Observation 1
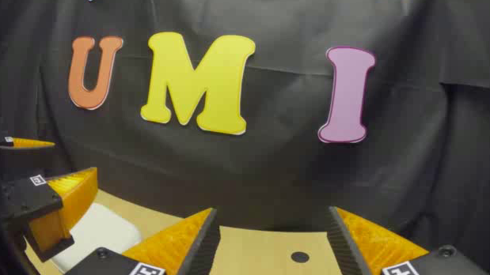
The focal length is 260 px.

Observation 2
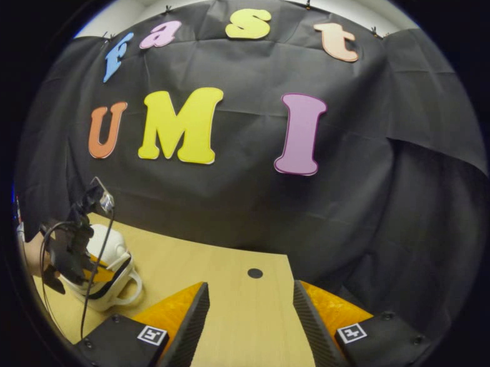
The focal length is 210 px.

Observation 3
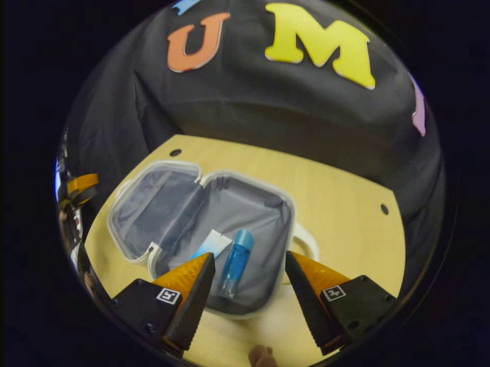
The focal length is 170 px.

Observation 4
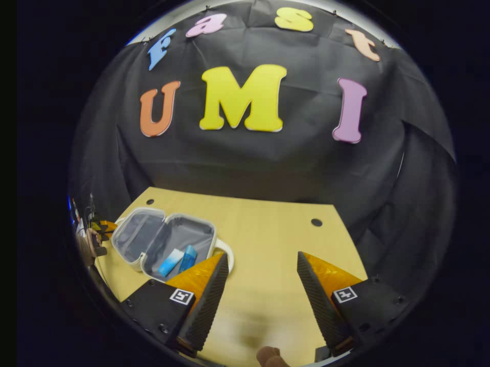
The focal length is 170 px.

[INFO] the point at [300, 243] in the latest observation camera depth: 53 cm
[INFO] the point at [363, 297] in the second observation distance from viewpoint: 67 cm
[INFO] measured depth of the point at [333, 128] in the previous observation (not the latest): 48 cm
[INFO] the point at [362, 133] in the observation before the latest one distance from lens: 43 cm
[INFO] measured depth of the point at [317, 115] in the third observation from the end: 63 cm
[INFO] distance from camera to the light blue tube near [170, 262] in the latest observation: 39 cm
